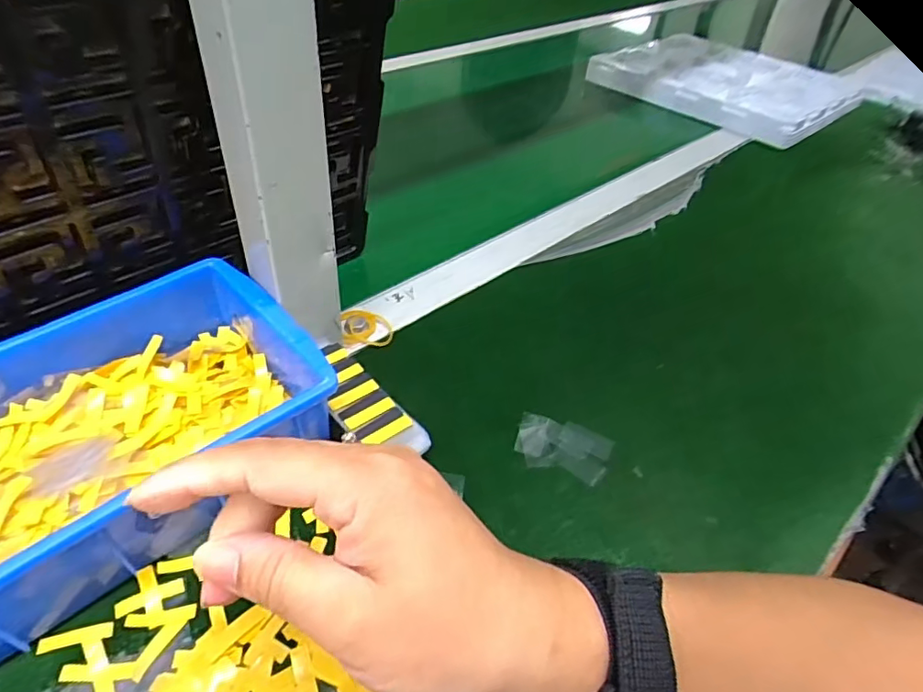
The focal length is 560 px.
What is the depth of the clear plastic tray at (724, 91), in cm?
80.3
